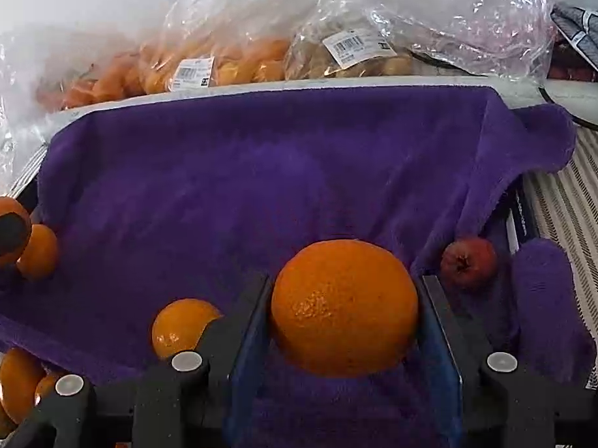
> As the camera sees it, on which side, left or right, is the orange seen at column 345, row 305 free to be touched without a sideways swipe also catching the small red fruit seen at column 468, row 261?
Left
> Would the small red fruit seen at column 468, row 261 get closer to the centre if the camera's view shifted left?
No
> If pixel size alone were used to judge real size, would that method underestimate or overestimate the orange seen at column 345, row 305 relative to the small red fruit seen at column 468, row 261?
Overestimate
